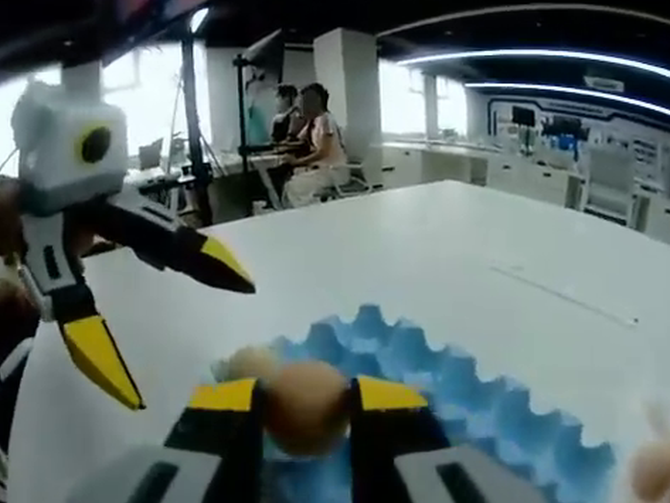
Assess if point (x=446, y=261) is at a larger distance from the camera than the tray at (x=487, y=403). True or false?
True.

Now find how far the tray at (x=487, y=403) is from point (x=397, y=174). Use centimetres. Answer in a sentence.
The segment joining point (x=397, y=174) and the tray at (x=487, y=403) has a length of 329.7 cm.

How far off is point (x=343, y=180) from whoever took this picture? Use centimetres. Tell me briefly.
Point (x=343, y=180) sits 218.4 cm from the camera.

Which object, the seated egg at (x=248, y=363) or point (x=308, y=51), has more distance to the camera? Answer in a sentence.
Seen from the camera, of the seated egg at (x=248, y=363) and point (x=308, y=51) the further one is point (x=308, y=51).

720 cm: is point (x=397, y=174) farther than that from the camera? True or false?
False.

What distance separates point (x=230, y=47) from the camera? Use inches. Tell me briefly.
In camera coordinates, point (x=230, y=47) has a depth of 139.2 in.

